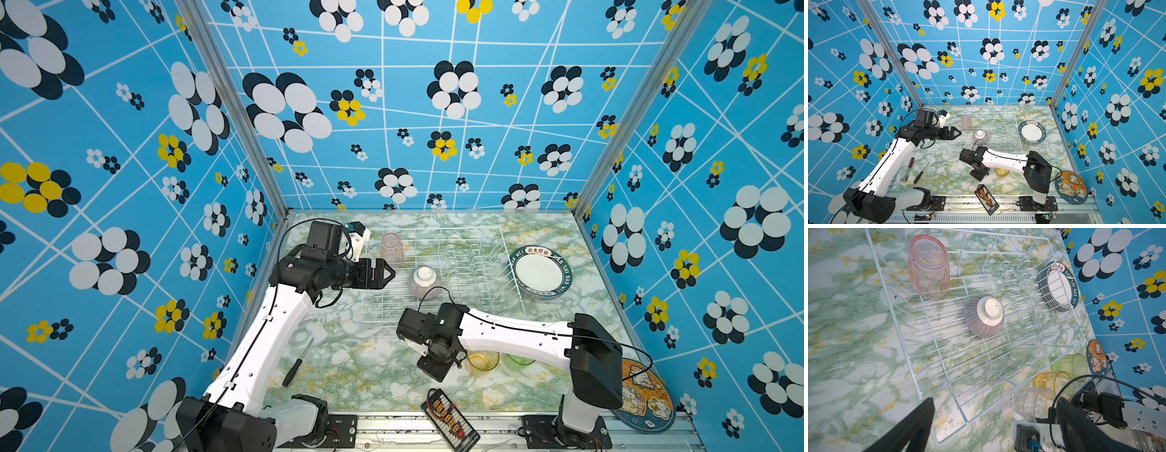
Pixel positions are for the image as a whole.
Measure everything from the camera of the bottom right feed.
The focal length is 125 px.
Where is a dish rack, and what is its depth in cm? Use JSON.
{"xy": [943, 348], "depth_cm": 31.1}
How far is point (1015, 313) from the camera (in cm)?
43.2
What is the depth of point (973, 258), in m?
0.39
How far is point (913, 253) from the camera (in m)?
0.21
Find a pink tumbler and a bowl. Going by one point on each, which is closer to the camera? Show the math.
Pink tumbler: pixel (929, 269), depth ~ 21.7 cm
Bowl: pixel (984, 315), depth ~ 29.2 cm
Depths: 21.7 < 29.2
Closer to the camera: pink tumbler
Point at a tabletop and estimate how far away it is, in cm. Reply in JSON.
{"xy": [847, 325], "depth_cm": 23.9}
